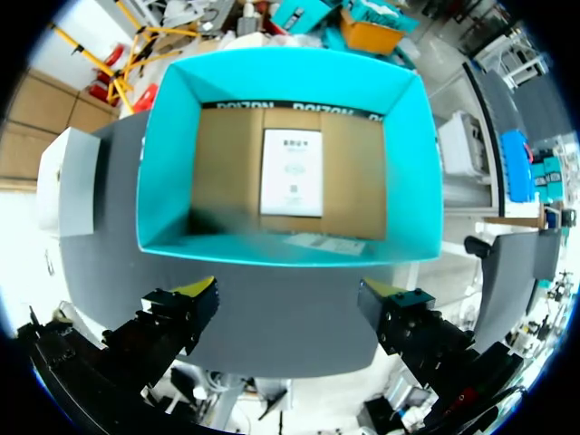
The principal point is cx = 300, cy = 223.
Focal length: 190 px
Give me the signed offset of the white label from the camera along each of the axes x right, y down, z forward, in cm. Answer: [0.5, -7.5, 34.7]
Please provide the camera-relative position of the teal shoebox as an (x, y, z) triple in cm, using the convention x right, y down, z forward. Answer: [0.1, 4.3, 24.8]
